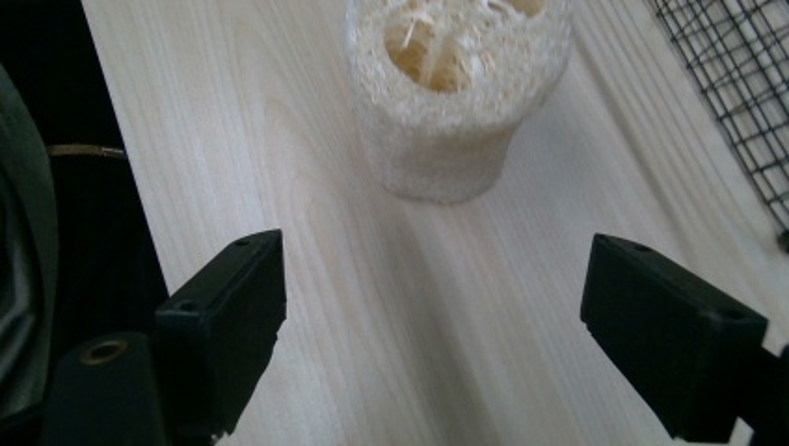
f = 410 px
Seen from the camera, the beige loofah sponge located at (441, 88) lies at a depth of 4.3 in.
